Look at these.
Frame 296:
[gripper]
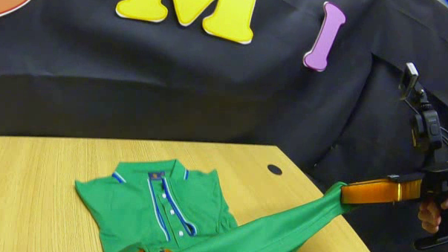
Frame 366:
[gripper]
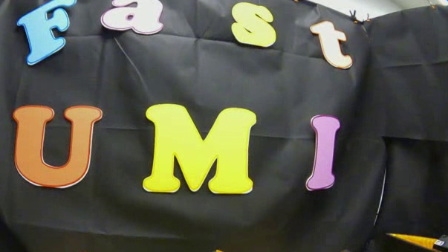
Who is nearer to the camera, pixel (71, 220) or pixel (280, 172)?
Pixel (71, 220) is closest.
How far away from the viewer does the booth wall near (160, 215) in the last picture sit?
Maybe 62.3 centimeters.
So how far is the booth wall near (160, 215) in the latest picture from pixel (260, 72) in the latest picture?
Best guess: 63.2 centimeters.
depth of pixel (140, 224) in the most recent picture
Close to 60.4 centimeters.
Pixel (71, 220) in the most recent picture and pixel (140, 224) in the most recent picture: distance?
Approximately 21.7 centimeters.
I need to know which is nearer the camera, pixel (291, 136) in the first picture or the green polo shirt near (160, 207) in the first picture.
The green polo shirt near (160, 207) in the first picture, it seems.
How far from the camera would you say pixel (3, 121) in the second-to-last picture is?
Roughly 36.1 centimeters.
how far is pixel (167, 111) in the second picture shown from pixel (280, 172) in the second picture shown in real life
The distance is about 42.7 centimeters.
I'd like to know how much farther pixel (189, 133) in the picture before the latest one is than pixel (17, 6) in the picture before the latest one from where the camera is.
Pixel (189, 133) in the picture before the latest one is farther by 38.8 centimeters.
